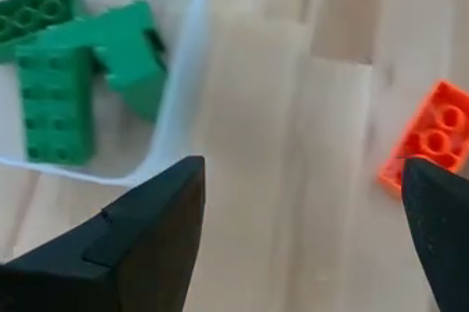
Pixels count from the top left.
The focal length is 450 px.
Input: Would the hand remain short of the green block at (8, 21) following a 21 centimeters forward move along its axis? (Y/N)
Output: N
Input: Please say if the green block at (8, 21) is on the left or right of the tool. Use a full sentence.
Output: With respect to the fingers, the green block at (8, 21) is located on the left.
